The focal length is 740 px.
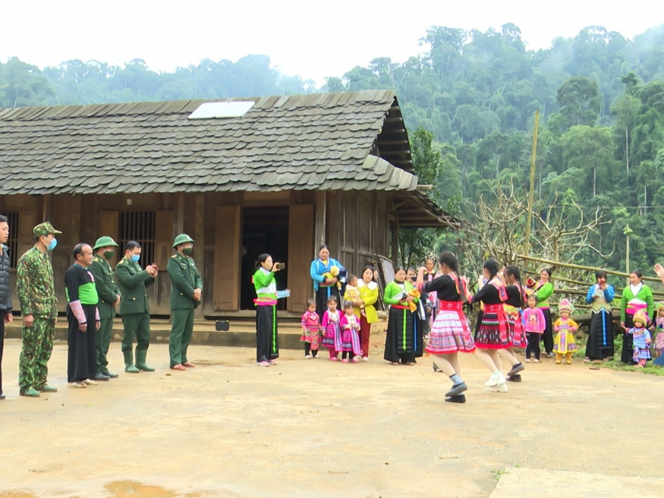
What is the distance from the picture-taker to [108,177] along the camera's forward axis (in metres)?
14.1

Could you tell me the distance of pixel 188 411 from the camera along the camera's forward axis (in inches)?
255

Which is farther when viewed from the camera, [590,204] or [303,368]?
[590,204]

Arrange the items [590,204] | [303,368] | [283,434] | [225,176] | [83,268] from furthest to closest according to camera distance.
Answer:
1. [590,204]
2. [225,176]
3. [303,368]
4. [83,268]
5. [283,434]

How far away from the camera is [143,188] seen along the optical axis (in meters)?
13.5

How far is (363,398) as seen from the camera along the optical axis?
23.9 ft

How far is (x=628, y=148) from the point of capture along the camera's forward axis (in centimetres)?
5358

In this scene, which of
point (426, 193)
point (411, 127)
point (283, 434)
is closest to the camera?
point (283, 434)

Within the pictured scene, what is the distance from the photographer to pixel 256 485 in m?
4.18

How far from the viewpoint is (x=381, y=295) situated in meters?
16.1

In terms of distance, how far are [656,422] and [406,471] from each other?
115 inches

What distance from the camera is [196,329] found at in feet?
43.5

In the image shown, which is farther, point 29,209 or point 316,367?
point 29,209

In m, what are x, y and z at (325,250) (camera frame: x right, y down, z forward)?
(-0.10, 0.03, 11.38)

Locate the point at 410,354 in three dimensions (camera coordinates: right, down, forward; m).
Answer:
(1.17, 1.56, 11.05)

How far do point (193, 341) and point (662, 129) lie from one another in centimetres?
4784

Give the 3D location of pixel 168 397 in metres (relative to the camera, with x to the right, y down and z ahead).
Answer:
(-1.58, 1.43, 7.19)

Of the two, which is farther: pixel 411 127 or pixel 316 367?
pixel 411 127

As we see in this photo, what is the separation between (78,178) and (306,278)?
4767mm

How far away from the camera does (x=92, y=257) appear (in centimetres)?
863

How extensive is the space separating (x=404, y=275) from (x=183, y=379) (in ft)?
12.7

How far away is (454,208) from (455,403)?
44.2 feet

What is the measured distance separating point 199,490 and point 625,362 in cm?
938
